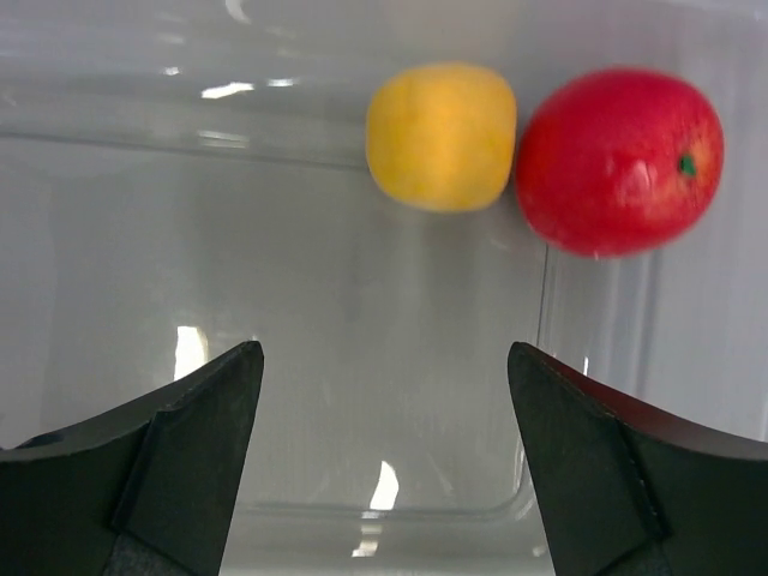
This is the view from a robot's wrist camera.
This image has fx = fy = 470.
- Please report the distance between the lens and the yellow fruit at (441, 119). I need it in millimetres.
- 179 mm.
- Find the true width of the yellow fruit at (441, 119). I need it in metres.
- 0.060 m.
